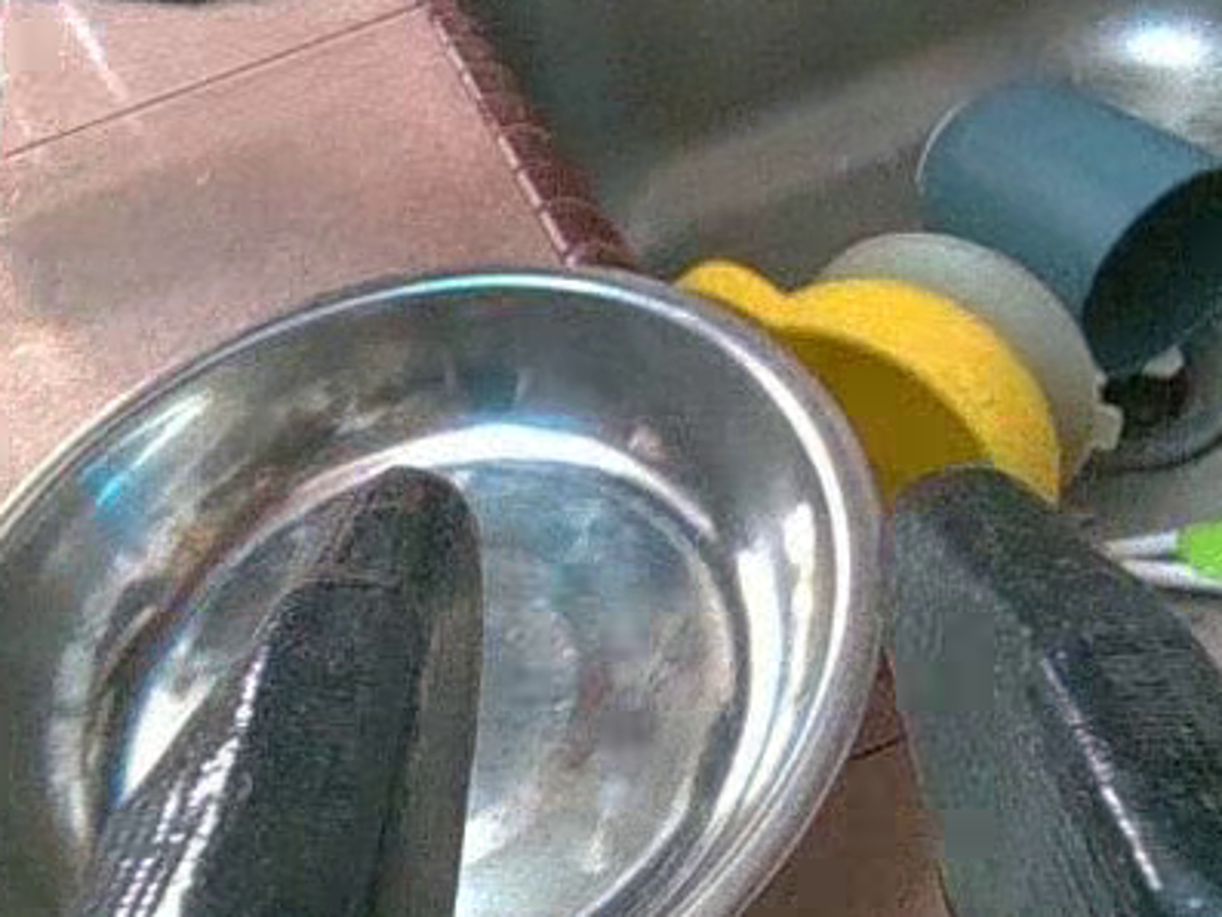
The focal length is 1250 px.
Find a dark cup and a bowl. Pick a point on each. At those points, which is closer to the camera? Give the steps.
Dark cup: at (1115, 210), depth ≈ 37.5 cm
Bowl: at (666, 481), depth ≈ 21.3 cm
Depths: 21.3 < 37.5
Closer: bowl
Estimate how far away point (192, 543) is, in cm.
22.5
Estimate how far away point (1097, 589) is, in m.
0.08
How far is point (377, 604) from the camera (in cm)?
7.5
